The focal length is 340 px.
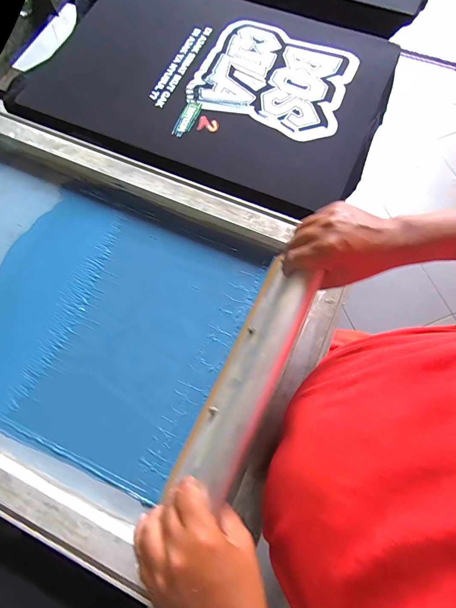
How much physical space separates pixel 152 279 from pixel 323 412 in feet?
0.997

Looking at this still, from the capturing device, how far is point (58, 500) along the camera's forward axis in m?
0.400

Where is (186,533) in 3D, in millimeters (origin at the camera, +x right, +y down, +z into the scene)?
(-32, 178, 272)

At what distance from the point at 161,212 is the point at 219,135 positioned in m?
0.172

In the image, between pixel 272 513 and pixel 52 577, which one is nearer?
pixel 272 513

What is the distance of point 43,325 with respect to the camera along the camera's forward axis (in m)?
0.483

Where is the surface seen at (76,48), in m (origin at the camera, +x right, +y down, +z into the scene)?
(-0.295, -0.499, 0.651)

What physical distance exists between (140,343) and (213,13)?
0.645m

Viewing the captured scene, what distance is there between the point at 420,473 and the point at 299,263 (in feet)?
0.666

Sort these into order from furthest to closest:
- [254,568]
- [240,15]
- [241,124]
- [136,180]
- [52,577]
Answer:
[240,15] → [241,124] → [136,180] → [52,577] → [254,568]

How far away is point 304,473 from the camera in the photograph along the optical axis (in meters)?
0.288

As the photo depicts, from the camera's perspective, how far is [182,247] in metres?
0.508

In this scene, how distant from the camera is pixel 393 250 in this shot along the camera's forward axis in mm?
333

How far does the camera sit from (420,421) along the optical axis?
9.00 inches

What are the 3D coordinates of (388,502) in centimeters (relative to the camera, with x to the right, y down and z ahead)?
(10.4, 12.8, 22.2)

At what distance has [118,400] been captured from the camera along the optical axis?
1.480 feet

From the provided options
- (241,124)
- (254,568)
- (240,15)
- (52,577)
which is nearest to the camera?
(254,568)

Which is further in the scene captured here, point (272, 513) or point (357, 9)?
point (357, 9)

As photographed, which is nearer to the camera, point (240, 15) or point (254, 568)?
point (254, 568)

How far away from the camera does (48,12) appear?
648 millimetres

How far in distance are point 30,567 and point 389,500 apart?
0.423 m

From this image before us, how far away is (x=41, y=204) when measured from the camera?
1.761 feet

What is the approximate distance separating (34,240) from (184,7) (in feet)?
1.783
